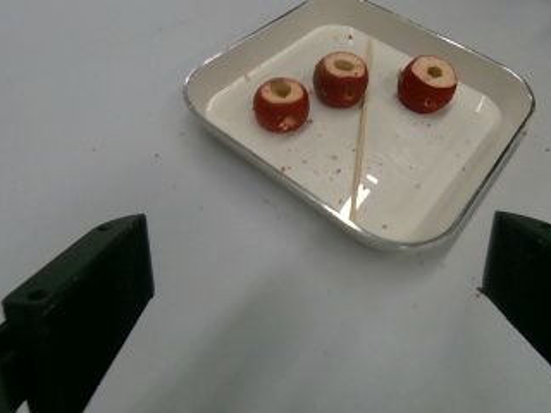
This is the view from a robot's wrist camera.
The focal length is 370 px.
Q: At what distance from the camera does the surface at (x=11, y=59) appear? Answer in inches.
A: 8.8 inches
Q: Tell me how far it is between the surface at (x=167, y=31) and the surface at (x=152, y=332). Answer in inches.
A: 7.7 inches
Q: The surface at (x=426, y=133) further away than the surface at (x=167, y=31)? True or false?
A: False
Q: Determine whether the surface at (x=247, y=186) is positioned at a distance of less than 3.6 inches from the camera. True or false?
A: False
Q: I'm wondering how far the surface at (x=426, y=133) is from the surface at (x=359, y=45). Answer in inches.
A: 3.2 inches
